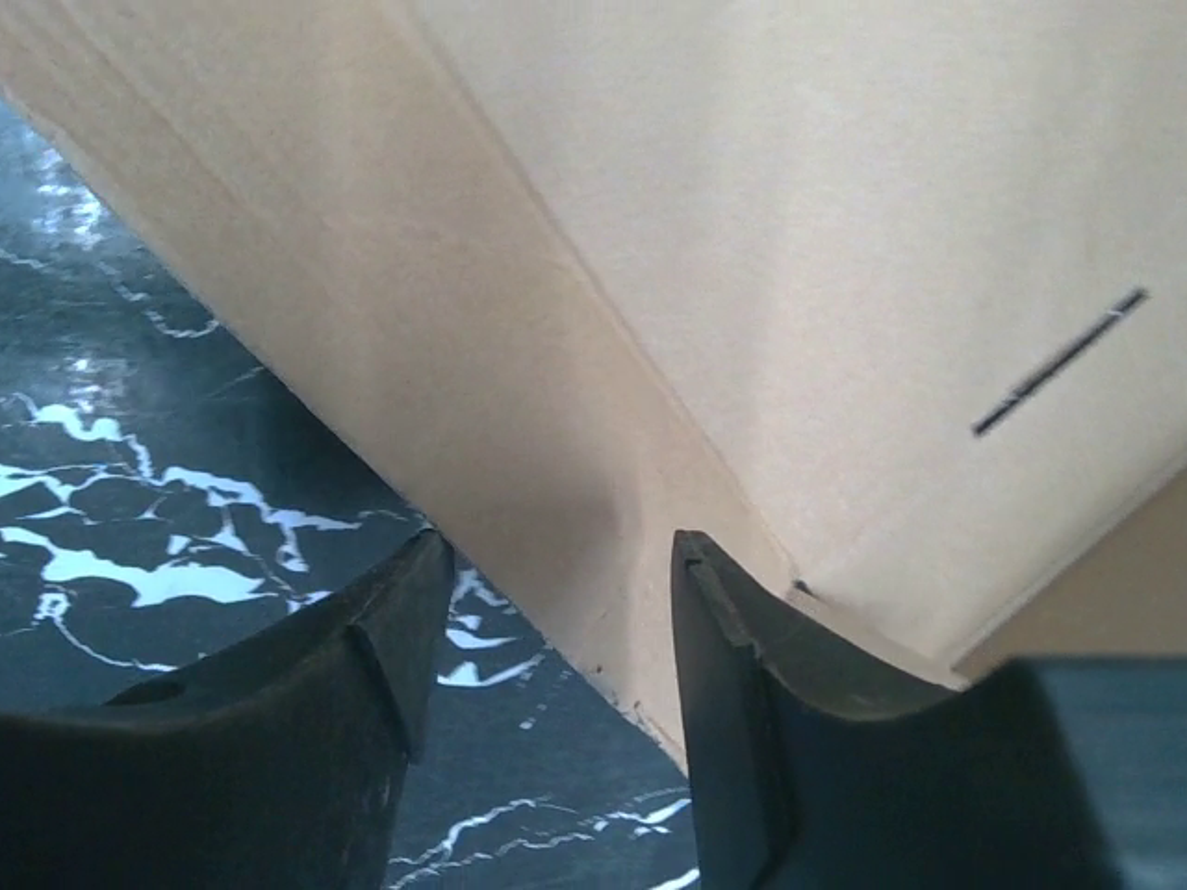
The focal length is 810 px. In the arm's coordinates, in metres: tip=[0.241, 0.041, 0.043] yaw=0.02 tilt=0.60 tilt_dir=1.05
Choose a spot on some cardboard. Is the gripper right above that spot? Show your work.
Cardboard: pixel (692, 264)
Going straight down, the gripper lands at: (523, 500)
Offset right in the image ≈ 0.040 m
Offset up in the image ≈ 0.047 m
Image right, in the arm's axes = (cos(yaw), sin(yaw)) = (cos(0.02), sin(0.02)) = (1.000, 0.020)
Image up, in the arm's axes = (-sin(yaw), cos(yaw)) = (-0.020, 1.000)
Move = offset right × image right + offset up × image up = 0.040 × (1.000, 0.020) + 0.047 × (-0.020, 1.000) = (0.039, 0.048) m
Target = tip + move = (0.241, 0.041) + (0.039, 0.048) = (0.280, 0.089) m
Length of the move = √(0.039² + 0.048²) = 0.062 m
Lined up (within 0.02 m)? 0.062 ≥ 0.02, so no
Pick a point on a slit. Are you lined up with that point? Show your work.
Slit: pixel (1135, 297)
Going straight down, the gripper lands at: (523, 500)
Offset right in the image ≈ 0.172 m
Offset up in the image ≈ 0.033 m
Image right, in the arm's axes = (cos(yaw), sin(yaw)) = (cos(0.02), sin(0.02)) = (1.000, 0.020)
Image up, in the arm's axes = (-sin(yaw), cos(yaw)) = (-0.020, 1.000)
Move = offset right × image right + offset up × image up = 0.172 × (1.000, 0.020) + 0.033 × (-0.020, 1.000) = (0.171, 0.036) m
Target = tip + move = (0.241, 0.041) + (0.171, 0.036) = (0.412, 0.077) m
Length of the move = √(0.171² + 0.036²) = 0.175 m
Lined up (within 0.02 m)? 0.175 ≥ 0.02, so no
